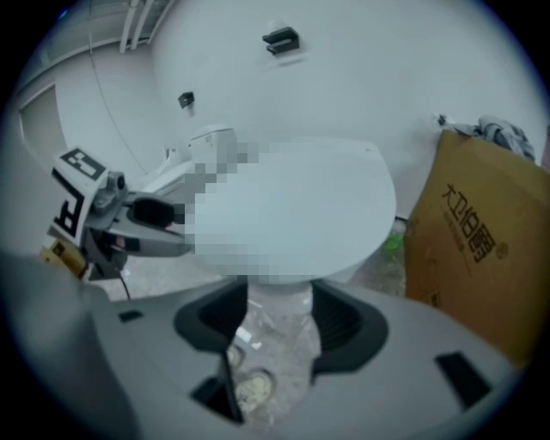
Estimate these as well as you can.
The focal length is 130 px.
1. I need to know which is nearer the camera, pixel (x=258, y=323) or pixel (x=369, y=134).
The nearer one is pixel (x=258, y=323).
2. Does the gap between the lens and pixel (x=258, y=118) exceed 200 cm? True or false?
False.
3. Distance of pixel (x=235, y=125) from the lens?
Its depth is about 89.7 cm.
4. How far from the camera would you say pixel (x=296, y=326) is?
About 40.7 cm from the camera.
